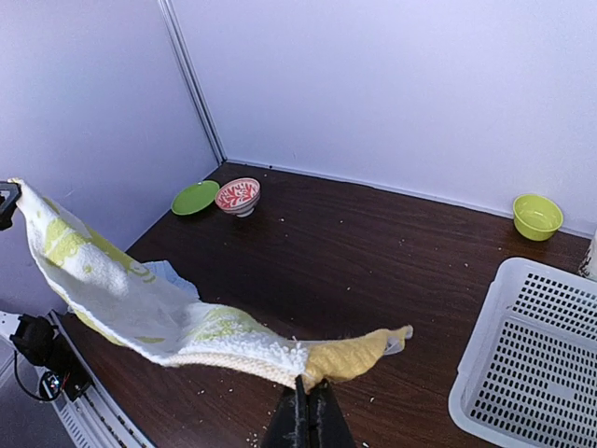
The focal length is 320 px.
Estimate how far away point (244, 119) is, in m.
0.878
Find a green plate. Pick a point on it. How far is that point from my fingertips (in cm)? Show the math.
Where the fingertips would meet: at (308, 391), depth: about 9.2 cm
Green plate: at (195, 196), depth: about 87.3 cm
Forward = object depth - fingertip depth = 87.3 - 9.2 = 78.1 cm
Right of the fingertips: about -31.2 cm
Down from the fingertips: about -12.8 cm
Distance = sqrt(forward^2 + right^2 + down^2) = sqrt(78.1^2 + (-31.2)^2 + (-12.8)^2) = 85.1 cm
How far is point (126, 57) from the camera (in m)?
0.673
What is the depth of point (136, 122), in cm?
76.5
